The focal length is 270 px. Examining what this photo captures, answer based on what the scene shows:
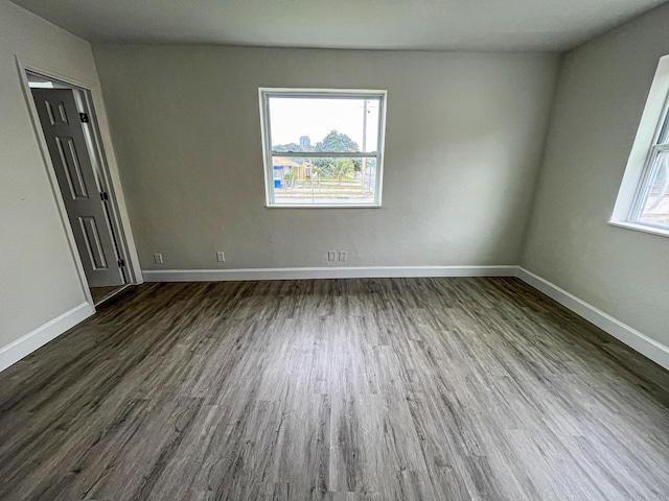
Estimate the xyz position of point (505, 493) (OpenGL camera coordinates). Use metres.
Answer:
(0.77, -1.10, -1.22)

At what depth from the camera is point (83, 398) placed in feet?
5.69

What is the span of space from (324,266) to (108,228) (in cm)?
257

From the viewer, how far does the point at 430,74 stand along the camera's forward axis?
9.79ft

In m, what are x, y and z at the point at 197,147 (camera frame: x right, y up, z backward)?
(-1.57, 1.18, -3.08)

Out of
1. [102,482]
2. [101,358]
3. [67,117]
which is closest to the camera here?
[102,482]

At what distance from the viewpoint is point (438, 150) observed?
320 centimetres

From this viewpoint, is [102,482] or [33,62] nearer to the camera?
[102,482]

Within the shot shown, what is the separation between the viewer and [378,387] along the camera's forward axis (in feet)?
5.99

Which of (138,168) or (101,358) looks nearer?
(101,358)

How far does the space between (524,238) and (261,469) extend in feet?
12.4

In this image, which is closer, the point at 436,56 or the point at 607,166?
the point at 607,166

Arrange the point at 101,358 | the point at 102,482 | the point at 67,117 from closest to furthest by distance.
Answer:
the point at 102,482 < the point at 101,358 < the point at 67,117

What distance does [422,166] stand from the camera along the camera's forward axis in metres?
3.24

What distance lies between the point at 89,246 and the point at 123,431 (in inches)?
102

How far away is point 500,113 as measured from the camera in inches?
122

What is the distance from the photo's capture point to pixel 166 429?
4.99ft

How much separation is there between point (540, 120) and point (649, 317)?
2263 millimetres

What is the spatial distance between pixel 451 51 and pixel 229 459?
13.1 ft

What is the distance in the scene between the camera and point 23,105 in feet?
6.89

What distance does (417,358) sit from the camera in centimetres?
210

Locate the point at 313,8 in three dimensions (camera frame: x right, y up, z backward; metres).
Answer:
(-0.17, 1.89, -2.11)

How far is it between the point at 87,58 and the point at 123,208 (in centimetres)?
151
